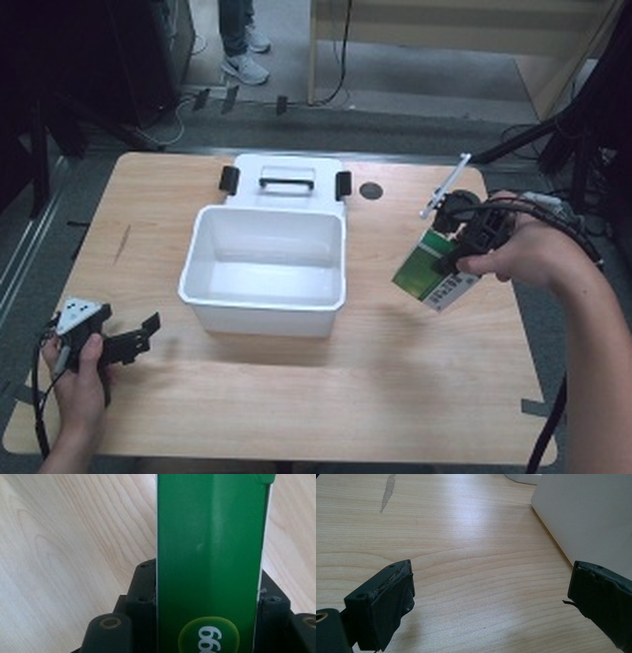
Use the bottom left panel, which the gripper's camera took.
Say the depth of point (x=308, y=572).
279 mm.
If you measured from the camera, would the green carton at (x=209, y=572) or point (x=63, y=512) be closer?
The green carton at (x=209, y=572).
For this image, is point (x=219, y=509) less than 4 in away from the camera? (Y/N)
Y.
